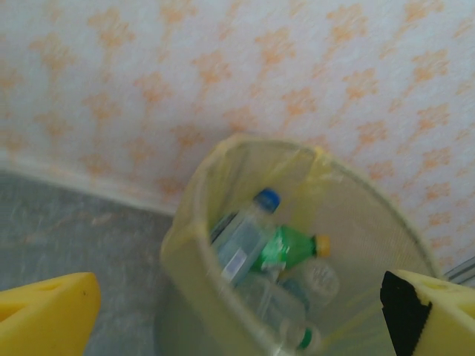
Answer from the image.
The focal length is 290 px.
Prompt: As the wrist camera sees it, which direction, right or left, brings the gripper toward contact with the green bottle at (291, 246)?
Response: right

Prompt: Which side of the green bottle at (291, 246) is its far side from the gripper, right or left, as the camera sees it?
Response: right

